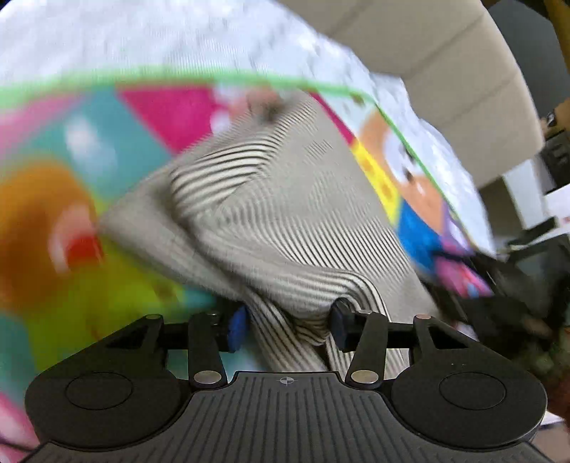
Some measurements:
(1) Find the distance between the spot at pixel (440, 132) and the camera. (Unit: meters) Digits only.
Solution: 0.58
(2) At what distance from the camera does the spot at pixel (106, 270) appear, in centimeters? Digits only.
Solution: 12
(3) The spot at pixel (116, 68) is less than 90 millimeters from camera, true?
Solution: no
